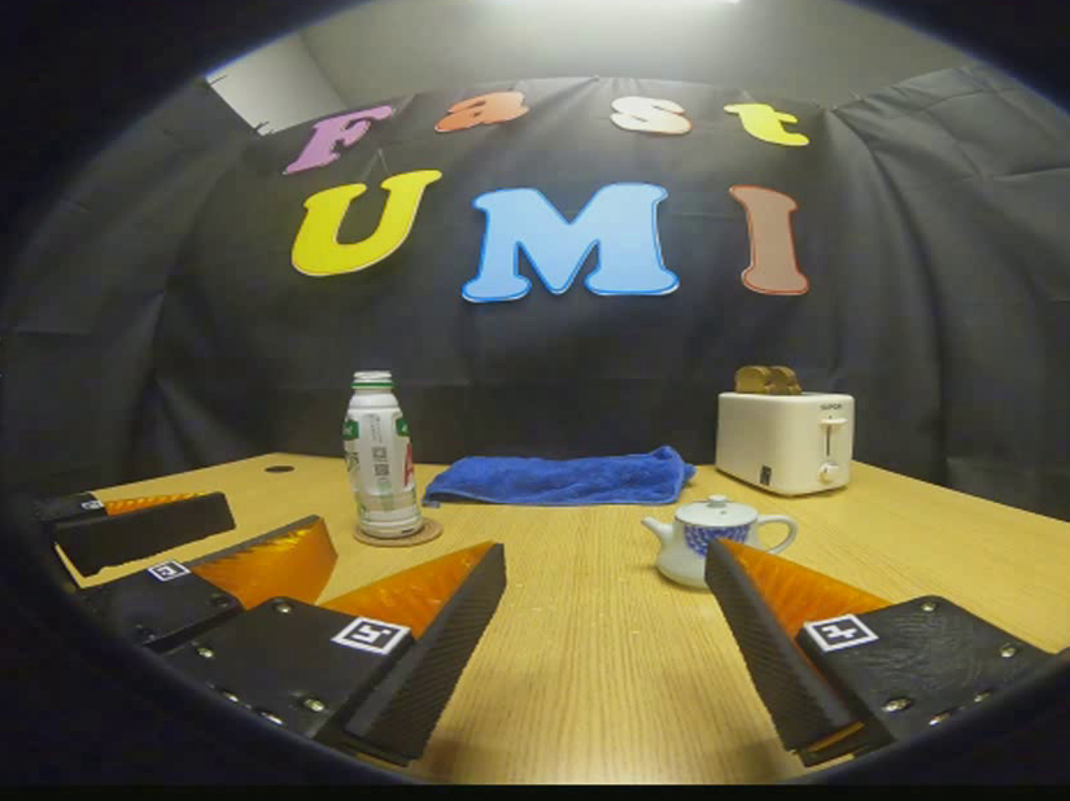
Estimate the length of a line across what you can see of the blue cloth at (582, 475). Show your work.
True size ≈ 33.7 cm
Edge pixels: (434, 478), (692, 474)
Size in pixels = √((692 - 434)² + (478 - 474)²) = 258 px
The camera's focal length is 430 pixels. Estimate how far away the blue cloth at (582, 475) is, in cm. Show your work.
Depth = focal length · true size / size in pixels = 430 · 33.7 / 258 = 56.2 cm
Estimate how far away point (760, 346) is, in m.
0.676
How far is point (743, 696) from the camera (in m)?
0.152
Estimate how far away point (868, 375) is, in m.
0.655
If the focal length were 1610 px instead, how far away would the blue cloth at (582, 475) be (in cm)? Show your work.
Depth = focal length · true size / size in pixels = 1610 · 33.7 / 258 = 210.3 cm
